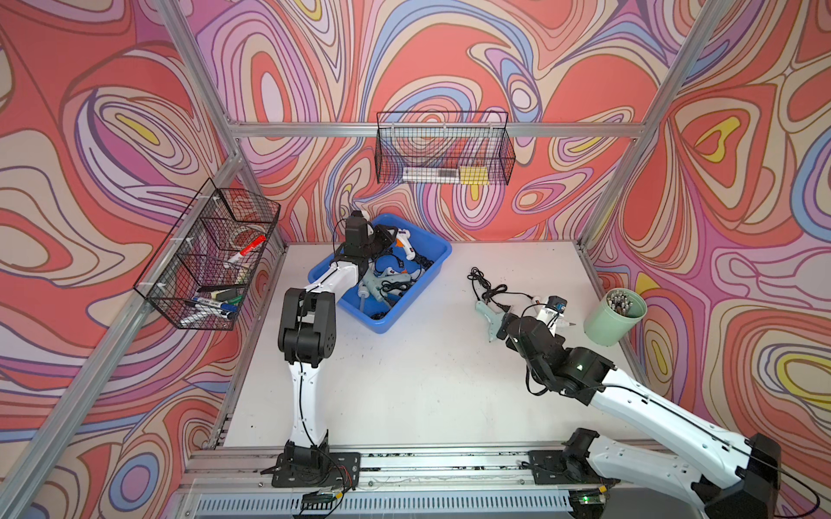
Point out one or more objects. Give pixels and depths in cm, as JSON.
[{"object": "white box in basket", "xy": [438, 175], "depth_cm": 84.9}, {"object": "green pen holder cup", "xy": [617, 312], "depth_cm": 84.7}]
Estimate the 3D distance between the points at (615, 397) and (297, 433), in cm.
57.7
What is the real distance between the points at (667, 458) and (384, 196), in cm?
98.9
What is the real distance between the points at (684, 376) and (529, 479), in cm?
46.8
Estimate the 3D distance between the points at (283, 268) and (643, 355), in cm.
122.2
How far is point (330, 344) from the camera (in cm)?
61.0
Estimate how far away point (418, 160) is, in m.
1.027
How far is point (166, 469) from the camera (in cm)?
69.7
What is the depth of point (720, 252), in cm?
70.2
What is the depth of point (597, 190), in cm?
110.2
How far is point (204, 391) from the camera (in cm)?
83.1
